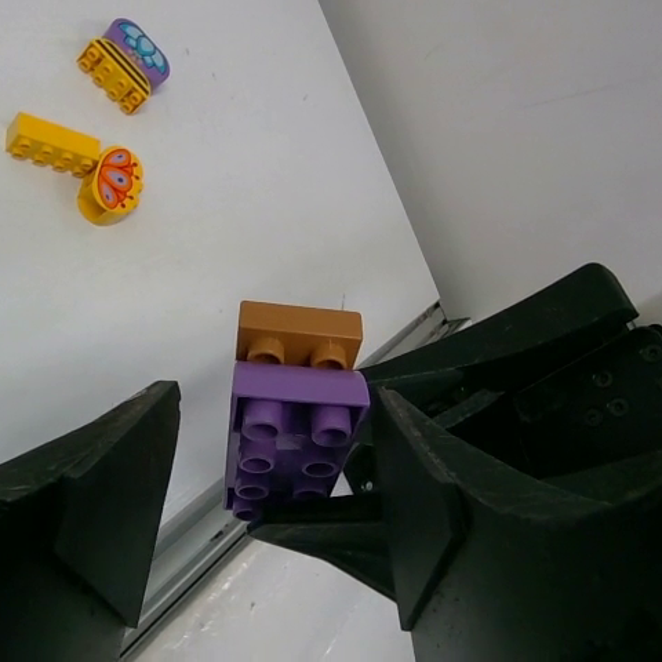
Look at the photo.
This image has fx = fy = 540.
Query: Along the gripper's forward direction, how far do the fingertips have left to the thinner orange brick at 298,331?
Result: 0.2 inches
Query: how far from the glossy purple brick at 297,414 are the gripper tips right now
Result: 0.7 inches
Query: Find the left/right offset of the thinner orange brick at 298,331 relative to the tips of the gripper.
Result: right by 0.3 inches
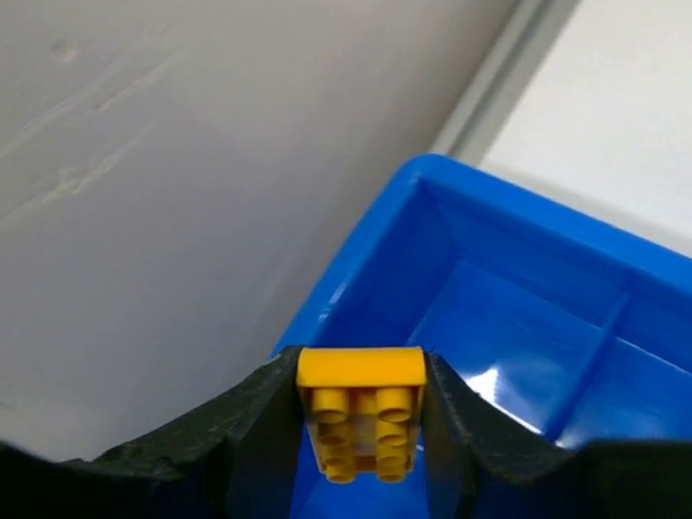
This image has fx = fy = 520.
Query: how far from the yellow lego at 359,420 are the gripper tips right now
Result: 0.7 inches
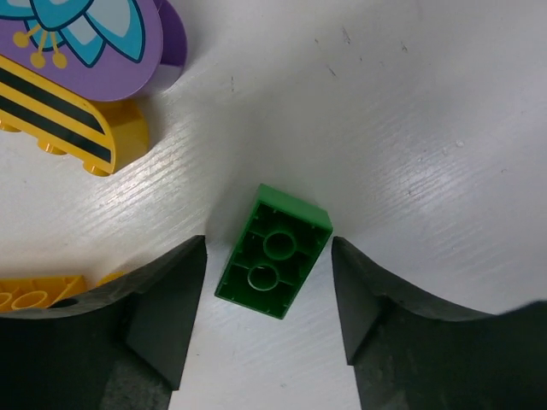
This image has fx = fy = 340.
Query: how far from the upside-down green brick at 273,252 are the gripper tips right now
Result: 0.6 inches
